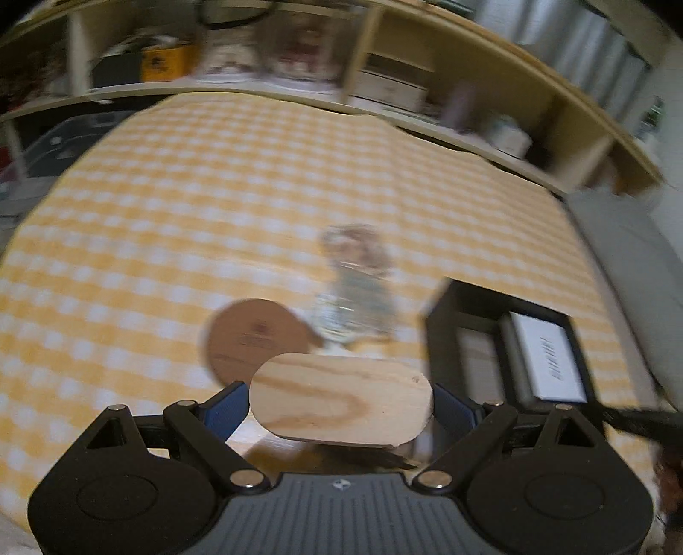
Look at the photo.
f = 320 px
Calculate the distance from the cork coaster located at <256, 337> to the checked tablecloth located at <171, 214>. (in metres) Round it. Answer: 0.20 m
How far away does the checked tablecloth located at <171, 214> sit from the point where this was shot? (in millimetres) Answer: 329 mm
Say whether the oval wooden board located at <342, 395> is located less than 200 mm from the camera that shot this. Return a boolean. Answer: True
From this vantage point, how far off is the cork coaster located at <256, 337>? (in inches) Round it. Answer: 11 in
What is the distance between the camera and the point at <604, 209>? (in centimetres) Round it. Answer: 60 cm
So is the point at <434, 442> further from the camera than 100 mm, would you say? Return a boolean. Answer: True
